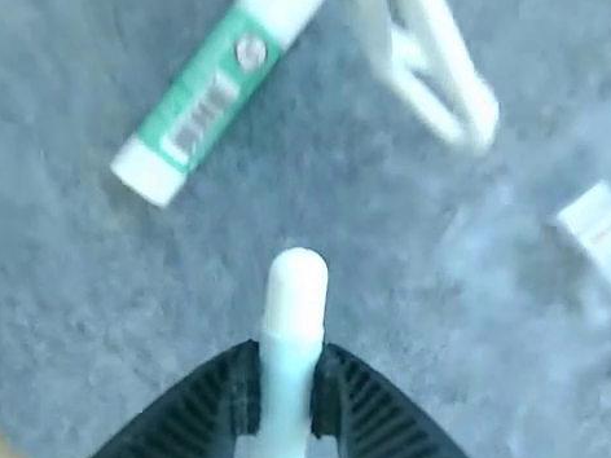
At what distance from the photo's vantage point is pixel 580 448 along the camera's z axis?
16.9 centimetres

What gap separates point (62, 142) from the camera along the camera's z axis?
0.195 meters

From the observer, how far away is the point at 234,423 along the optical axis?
0.110 m

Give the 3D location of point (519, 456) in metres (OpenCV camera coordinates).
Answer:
(0.064, 0.068, 0.171)

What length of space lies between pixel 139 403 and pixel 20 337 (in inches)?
1.77

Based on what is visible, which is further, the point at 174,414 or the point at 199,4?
the point at 199,4

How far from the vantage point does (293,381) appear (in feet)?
0.393

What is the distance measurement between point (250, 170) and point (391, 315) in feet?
0.210

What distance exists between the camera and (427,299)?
178 mm

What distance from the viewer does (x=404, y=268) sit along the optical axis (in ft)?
0.589

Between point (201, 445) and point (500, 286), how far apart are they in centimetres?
11.2

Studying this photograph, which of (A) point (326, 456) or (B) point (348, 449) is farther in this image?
(A) point (326, 456)

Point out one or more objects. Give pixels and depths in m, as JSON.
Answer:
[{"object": "green-and-white glue stick tube", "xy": [218, 92], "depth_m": 0.173}, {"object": "smooth white cylindrical stick", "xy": [295, 293], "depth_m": 0.117}]

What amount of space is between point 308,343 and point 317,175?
0.077 meters

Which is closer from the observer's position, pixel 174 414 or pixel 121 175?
pixel 174 414

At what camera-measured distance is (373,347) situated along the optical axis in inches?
7.03

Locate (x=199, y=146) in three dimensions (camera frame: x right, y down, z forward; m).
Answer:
(-0.031, -0.024, 0.174)

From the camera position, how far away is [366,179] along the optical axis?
0.183 metres
